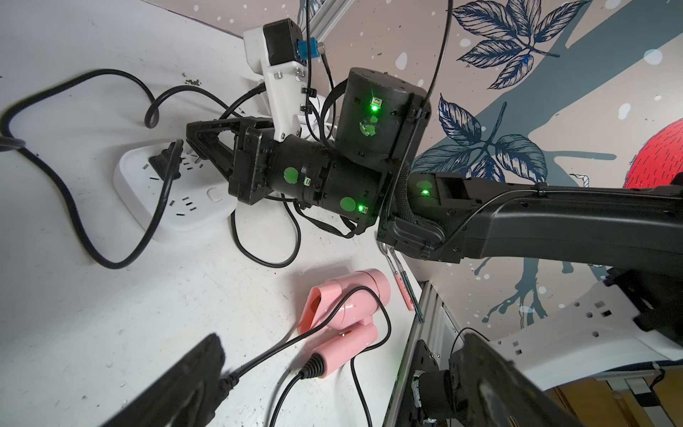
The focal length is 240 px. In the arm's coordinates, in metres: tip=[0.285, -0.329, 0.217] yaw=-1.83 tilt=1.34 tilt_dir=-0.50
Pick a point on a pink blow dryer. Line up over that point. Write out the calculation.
Pink blow dryer: pixel (352, 321)
Going straight down, the gripper lands at: (164, 403)
Offset right in the picture ≈ 0.185 m
Offset up in the picture ≈ 0.099 m
Picture right, in the arm's axes = (cos(yaw), sin(yaw)) = (cos(-1.83), sin(-1.83)) = (-0.256, -0.967)
Picture up, in the arm's axes = (-sin(yaw), cos(yaw)) = (0.967, -0.256)
Move = offset right × picture right + offset up × picture up = 0.185 × (-0.256, -0.967) + 0.099 × (0.967, -0.256) = (0.048, -0.204) m
New position = tip + move = (0.285, -0.329) + (0.048, -0.204) = (0.333, -0.533) m
Distance to move = √(0.048² + (-0.204)²) = 0.210 m
Lined up to begin with (within 0.02 m)? 0.210 ≥ 0.02, so no
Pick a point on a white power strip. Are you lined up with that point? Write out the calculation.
White power strip: pixel (202, 203)
Going straight down, the gripper lands at: (164, 403)
Offset right in the picture ≈ -0.047 m (measured in the arm's xy plane; from this camera angle, the point appears right of the landing spot)
Offset up in the picture ≈ 0.159 m
Picture right, in the arm's axes = (cos(yaw), sin(yaw)) = (cos(-1.83), sin(-1.83)) = (-0.256, -0.967)
Picture up, in the arm's axes = (-sin(yaw), cos(yaw)) = (0.967, -0.256)
Move = offset right × picture right + offset up × picture up = -0.047 × (-0.256, -0.967) + 0.159 × (0.967, -0.256) = (0.166, 0.005) m
New position = tip + move = (0.285, -0.329) + (0.166, 0.005) = (0.451, -0.324) m
Distance to move = √(0.166² + 0.005²) = 0.166 m
Lined up (within 0.02 m)? 0.166 ≥ 0.02, so no
